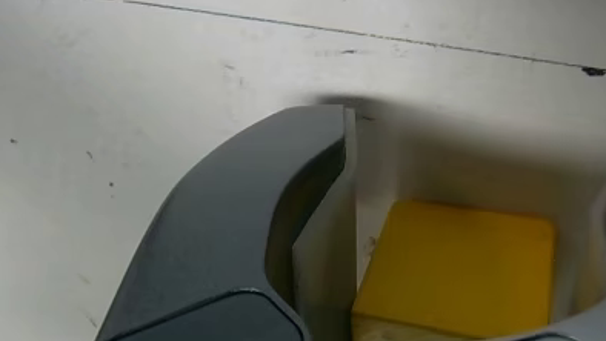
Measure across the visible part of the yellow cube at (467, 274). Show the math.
Actual size ≈ 3.9 cm
Edge pixels: (365, 274), (554, 274)
Apparent size = 554 - 365 = 189 px
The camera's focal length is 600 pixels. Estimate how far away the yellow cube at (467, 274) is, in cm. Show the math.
Depth = focal length * actual size / apparent size = 600 * 3.9 / 189 = 12.4 cm
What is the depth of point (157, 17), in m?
0.140
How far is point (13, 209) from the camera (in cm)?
20.1
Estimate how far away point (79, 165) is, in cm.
17.9
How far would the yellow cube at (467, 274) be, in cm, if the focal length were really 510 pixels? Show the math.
Depth = focal length * actual size / apparent size = 510 * 3.9 / 189 = 10.5 cm
